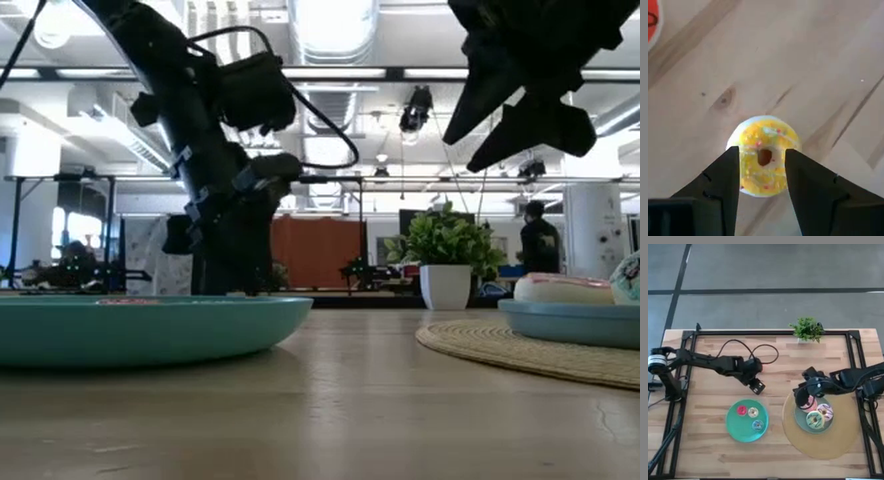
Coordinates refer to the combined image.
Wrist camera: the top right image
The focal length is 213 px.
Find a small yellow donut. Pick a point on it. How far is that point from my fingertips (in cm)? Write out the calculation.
Where the fingertips would meet: pixel (765, 157), depth ~ 11.0 cm
Small yellow donut: pixel (762, 160), depth ~ 13.9 cm
Forward = object depth - fingertip depth = 13.9 - 11.0 = 2.9 cm
Right of the fingertips ~ 0.1 cm
Down from the fingertips ~ 0.8 cm
Distance = sqrt(forward**2 + right**2 + down**2) = sqrt(2.9**2 + 0.1**2 + 0.8**2) = 3.0 cm
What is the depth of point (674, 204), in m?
0.035
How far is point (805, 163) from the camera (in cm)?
8.7
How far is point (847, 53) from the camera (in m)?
0.183
